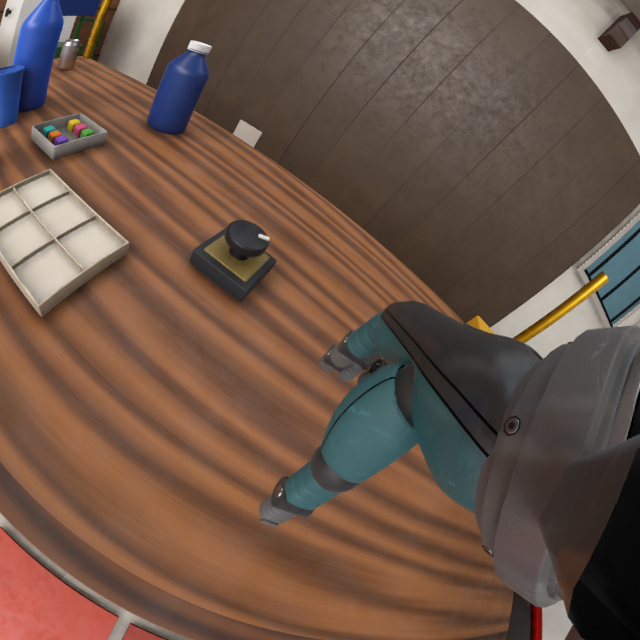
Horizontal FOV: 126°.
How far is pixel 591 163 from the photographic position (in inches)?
37.35

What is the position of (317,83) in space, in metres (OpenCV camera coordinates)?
(-0.014, -1.296, 1.233)

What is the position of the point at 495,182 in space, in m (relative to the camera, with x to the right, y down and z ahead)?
(0.957, -0.750, 1.269)

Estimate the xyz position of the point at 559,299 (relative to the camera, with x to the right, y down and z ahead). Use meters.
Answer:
(1.711, -0.146, 1.591)

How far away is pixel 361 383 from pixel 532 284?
197.2cm

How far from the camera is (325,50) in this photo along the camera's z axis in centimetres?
109.5

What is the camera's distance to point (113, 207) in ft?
1.071

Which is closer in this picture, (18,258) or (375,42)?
(18,258)

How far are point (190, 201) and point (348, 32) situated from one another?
148.0 centimetres

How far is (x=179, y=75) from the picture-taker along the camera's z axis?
39.7cm

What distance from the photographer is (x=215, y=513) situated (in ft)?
0.701

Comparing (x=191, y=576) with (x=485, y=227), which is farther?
(x=485, y=227)

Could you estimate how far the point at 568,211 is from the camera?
1172mm

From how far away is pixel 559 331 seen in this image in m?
1.720

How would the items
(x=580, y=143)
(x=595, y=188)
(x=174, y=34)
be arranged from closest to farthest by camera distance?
(x=580, y=143), (x=595, y=188), (x=174, y=34)

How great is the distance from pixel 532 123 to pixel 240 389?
1.768m

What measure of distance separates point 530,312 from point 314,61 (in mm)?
2146

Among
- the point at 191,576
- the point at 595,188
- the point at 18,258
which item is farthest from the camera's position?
the point at 595,188

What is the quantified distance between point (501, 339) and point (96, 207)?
1.537 feet

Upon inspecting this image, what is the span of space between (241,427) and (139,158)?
1.641ft

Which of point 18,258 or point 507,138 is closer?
point 18,258

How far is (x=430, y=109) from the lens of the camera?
3.804 feet

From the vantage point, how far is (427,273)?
5.703 feet
